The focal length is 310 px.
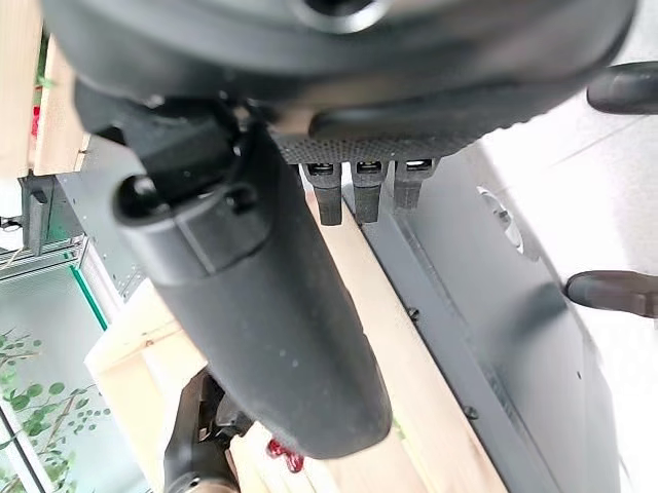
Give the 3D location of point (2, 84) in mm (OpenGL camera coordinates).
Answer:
(-361, 189, -337)

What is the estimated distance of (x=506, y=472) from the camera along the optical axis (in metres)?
0.226

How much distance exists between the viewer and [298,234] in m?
0.067

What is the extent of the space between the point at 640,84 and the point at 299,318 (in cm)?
62.4

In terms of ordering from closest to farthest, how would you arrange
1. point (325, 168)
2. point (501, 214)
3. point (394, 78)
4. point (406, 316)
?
point (394, 78) < point (325, 168) < point (406, 316) < point (501, 214)

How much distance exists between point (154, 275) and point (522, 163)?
2.032ft

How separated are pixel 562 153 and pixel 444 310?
43.9 centimetres

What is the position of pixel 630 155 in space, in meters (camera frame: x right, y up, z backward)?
(0.451, 0.146, -0.455)

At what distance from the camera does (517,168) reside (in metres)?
0.538

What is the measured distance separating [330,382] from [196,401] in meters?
0.226

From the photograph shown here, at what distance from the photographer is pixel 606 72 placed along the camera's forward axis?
446 millimetres

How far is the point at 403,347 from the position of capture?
0.215m

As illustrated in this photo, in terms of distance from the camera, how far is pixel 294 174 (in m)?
0.068

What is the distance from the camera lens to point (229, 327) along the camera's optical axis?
65 millimetres

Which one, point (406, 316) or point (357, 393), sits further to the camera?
point (406, 316)

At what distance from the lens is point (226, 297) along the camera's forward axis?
0.063 m

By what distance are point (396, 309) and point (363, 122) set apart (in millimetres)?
176

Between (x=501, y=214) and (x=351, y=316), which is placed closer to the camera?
(x=351, y=316)

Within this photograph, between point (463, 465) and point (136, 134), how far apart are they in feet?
0.873

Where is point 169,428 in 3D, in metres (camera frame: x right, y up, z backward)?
(-0.124, -0.137, -0.243)

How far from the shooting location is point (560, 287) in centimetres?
55.5

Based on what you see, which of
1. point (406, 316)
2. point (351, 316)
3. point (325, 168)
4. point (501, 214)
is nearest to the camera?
point (351, 316)

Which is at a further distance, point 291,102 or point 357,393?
point 357,393
